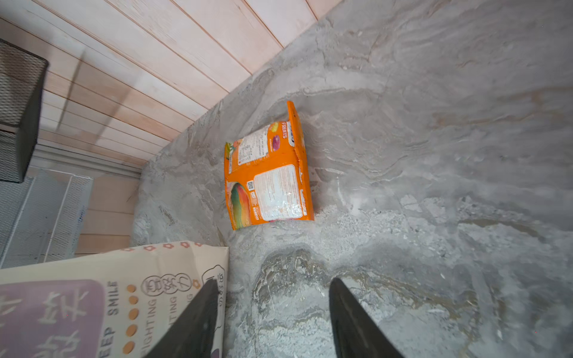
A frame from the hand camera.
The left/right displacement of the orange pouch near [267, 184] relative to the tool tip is 11 millimetres to the left.
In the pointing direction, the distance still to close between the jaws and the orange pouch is 157 millimetres.
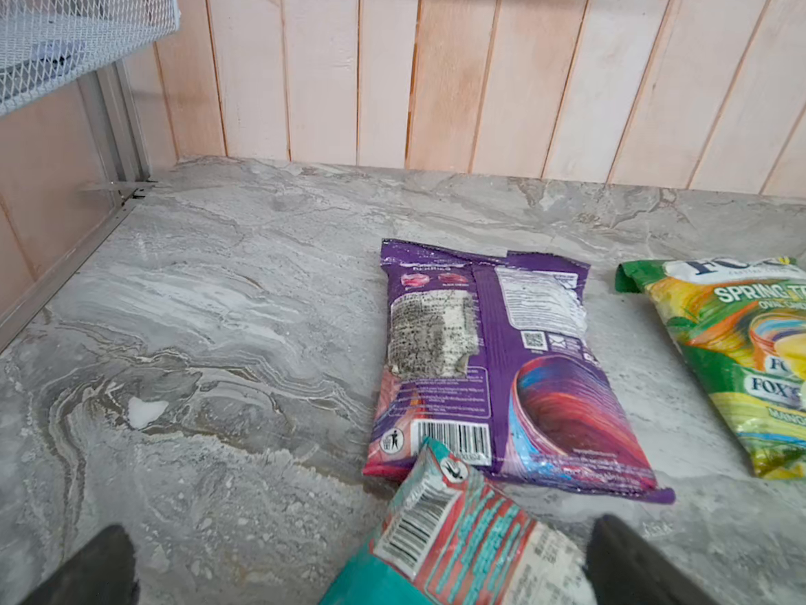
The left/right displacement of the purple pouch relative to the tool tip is 65 millimetres to the right.
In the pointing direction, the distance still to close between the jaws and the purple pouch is 120 millimetres.
